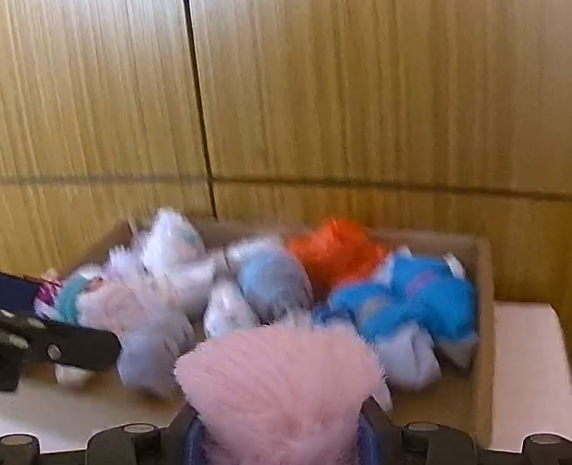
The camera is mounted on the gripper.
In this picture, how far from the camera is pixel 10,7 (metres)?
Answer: About 0.401 m
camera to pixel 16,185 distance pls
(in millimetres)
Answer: About 488 mm
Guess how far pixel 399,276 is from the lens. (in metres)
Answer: About 0.337 m
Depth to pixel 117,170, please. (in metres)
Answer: About 0.436 m
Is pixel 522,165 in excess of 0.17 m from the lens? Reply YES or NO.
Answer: YES
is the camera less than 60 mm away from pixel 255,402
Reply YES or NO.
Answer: NO
